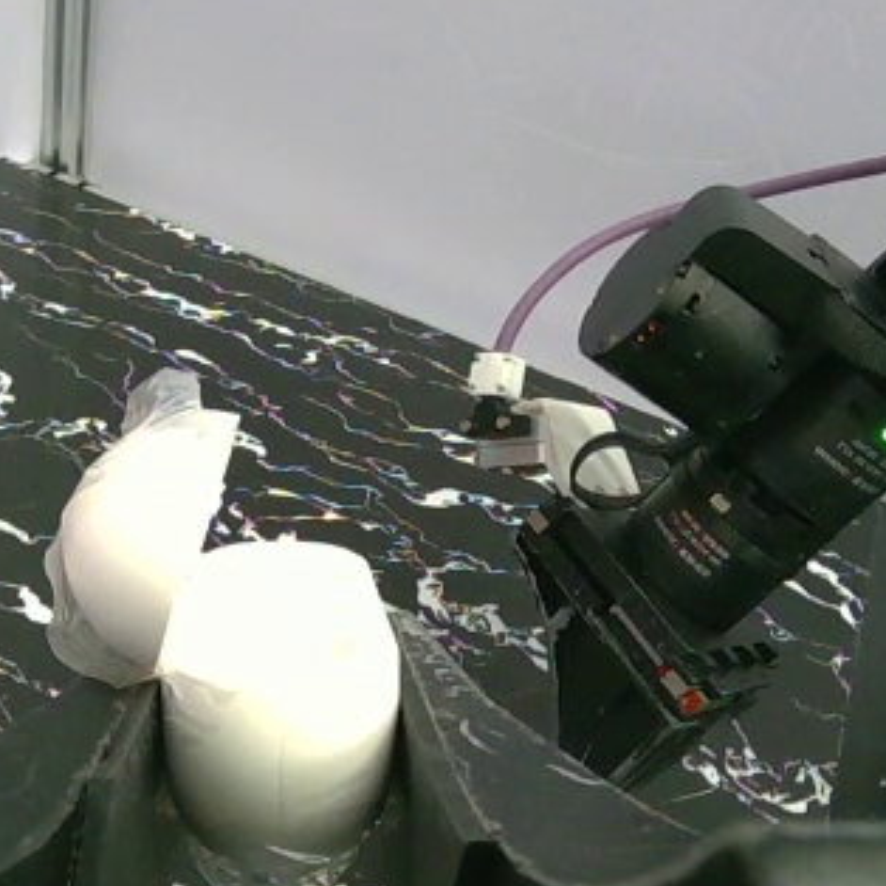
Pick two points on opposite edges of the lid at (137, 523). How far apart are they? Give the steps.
Real span: about 1.5 cm
Opposite edges: (67, 496), (201, 548)
Apparent span = sqrt((201 - 67)^2 + (548 - 496)^2) = 144 px
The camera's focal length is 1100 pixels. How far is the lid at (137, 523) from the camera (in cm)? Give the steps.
Distance from the camera = focal length * real span / apparent span = 1100 * 1.5 / 144 = 11.5 cm
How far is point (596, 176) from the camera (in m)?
0.75
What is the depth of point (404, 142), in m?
0.80
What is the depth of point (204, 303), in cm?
76.0
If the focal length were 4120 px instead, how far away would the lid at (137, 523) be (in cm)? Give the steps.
Distance from the camera = focal length * real span / apparent span = 4120 * 1.5 / 144 = 42.9 cm
